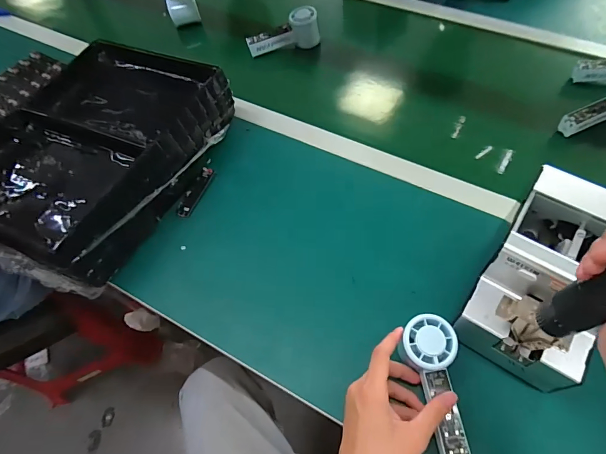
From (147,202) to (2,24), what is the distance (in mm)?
747

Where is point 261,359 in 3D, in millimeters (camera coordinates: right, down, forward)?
(-50, 166, 470)

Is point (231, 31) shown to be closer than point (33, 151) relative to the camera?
No

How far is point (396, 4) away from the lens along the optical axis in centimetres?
82.0

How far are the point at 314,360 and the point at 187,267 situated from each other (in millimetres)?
216

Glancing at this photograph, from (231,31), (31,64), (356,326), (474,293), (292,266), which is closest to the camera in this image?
(474,293)

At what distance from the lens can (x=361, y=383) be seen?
378 millimetres

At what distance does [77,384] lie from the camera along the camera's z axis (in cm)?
111.8

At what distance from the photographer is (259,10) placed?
4.919 feet

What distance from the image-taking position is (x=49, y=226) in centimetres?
53.2

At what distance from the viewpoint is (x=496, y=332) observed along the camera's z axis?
0.372 meters

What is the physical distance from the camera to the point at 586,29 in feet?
2.336

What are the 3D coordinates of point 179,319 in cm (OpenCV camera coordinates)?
(-15.4, 11.7, 48.5)

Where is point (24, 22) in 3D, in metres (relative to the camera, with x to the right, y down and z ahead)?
(-0.667, -0.494, 0.948)

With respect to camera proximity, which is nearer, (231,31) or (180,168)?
(180,168)

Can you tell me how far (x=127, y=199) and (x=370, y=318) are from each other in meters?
0.362

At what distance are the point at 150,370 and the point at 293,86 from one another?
0.920 meters

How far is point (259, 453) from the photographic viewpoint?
0.579 m

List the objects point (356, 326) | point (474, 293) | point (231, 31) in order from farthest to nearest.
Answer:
1. point (231, 31)
2. point (356, 326)
3. point (474, 293)

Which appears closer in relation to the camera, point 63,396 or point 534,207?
point 534,207

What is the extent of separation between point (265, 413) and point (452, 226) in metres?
0.435

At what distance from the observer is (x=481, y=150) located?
59.5cm

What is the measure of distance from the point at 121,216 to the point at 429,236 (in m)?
0.426
